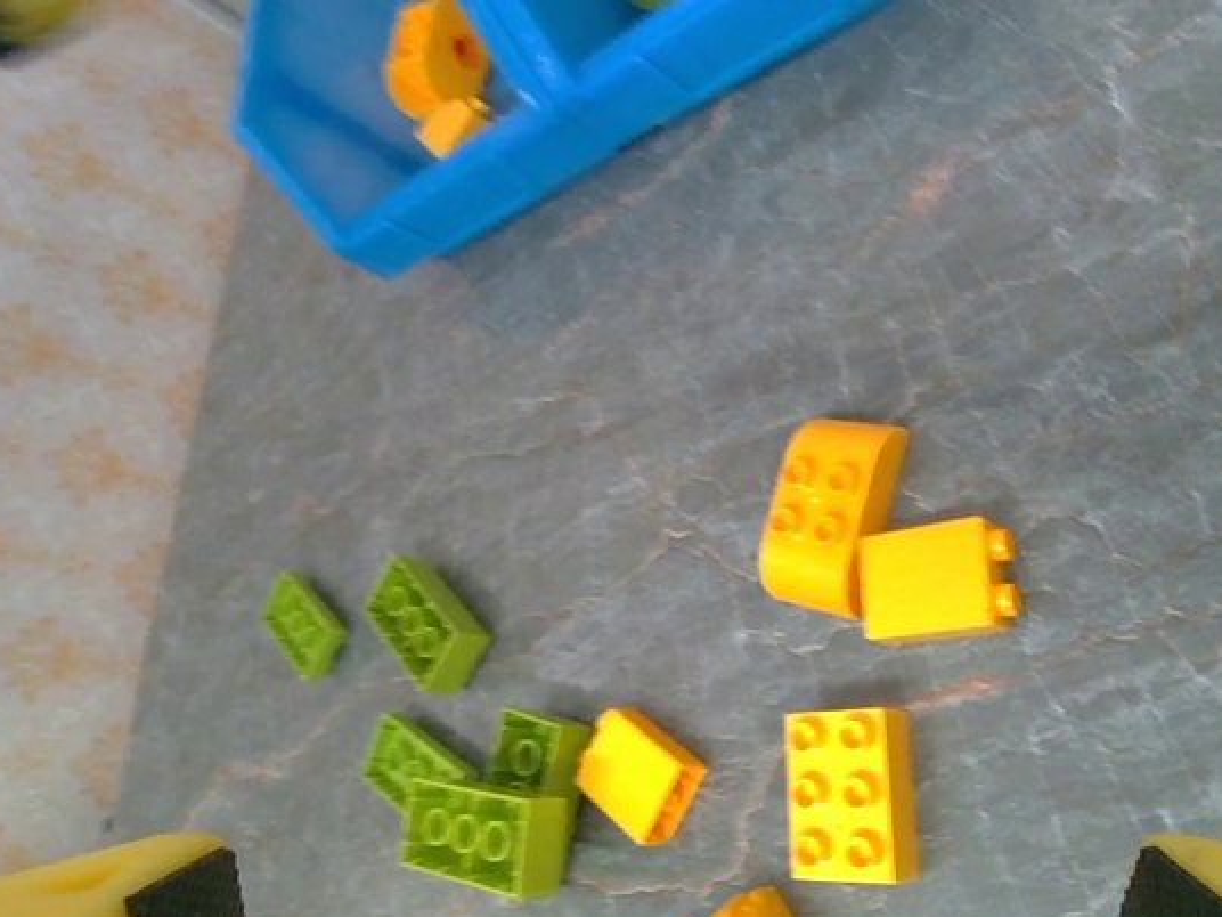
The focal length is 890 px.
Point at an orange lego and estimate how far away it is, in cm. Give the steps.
Position in the image: (842, 466)
Endpoints: (802, 606), (854, 424)
Size in pixels = sqrt((854 - 802)^2 + (606 - 424)^2) = 189 px
True size ≈ 6.0 cm
Distance = focal length * true size / size in pixels = 890 * 6.0 / 189 = 28.3 cm
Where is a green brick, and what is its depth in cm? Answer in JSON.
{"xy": [432, 633], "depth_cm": 38.5}
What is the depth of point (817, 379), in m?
0.31
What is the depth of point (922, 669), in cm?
26.9
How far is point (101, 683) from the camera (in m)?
0.65
